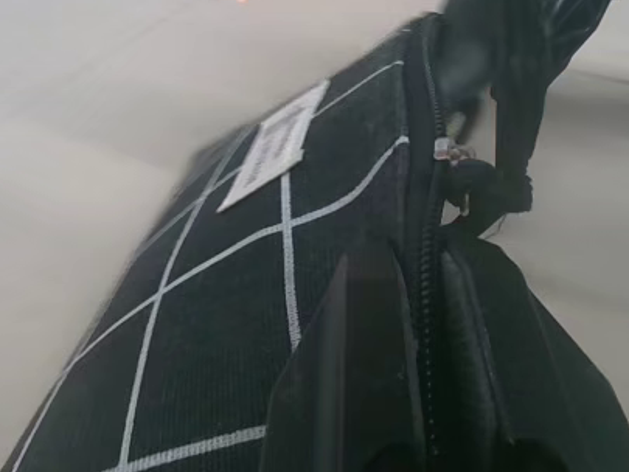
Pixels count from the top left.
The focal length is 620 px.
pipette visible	no
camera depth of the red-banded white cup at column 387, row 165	not visible
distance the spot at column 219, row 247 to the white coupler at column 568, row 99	not in frame
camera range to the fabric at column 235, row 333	130 mm
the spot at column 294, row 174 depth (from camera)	158 mm
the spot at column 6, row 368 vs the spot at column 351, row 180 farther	the spot at column 6, row 368
